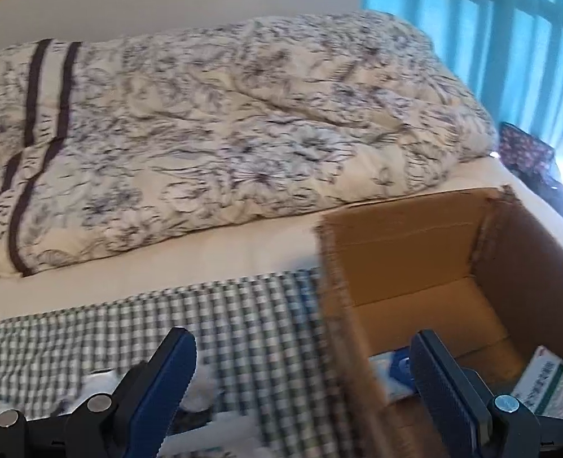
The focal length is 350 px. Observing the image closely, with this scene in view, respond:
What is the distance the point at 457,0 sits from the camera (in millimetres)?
1094

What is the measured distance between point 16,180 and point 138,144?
292 millimetres

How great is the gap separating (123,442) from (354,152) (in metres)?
0.530

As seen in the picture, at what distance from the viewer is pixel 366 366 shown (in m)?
0.197

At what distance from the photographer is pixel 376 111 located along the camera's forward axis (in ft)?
1.932

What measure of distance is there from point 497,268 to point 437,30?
1.288m

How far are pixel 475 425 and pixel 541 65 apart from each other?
210.5cm

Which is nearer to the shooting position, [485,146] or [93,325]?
[93,325]

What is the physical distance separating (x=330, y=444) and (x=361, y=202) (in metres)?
0.378

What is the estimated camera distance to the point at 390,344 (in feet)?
1.171

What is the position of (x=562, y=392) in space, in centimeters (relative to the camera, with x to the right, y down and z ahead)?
(23.2, 13.4, 19.3)

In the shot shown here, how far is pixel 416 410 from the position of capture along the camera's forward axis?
11.56 inches

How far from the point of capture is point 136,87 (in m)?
0.734

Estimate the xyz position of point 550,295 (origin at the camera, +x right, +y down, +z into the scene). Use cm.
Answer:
(27.2, 6.5, 27.0)

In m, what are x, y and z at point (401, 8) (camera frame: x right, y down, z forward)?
(0.467, -0.891, 1.131)

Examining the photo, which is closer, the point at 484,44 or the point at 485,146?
the point at 485,146

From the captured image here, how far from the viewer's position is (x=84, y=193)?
54.1 cm

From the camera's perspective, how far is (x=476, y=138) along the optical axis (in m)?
0.554

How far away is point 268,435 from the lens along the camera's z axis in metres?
0.301

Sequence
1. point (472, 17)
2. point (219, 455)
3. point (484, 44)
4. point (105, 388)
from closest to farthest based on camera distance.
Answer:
point (219, 455), point (105, 388), point (472, 17), point (484, 44)

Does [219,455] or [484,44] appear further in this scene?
[484,44]

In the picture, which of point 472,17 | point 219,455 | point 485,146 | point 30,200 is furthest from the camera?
point 472,17

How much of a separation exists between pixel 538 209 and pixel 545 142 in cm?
171.1
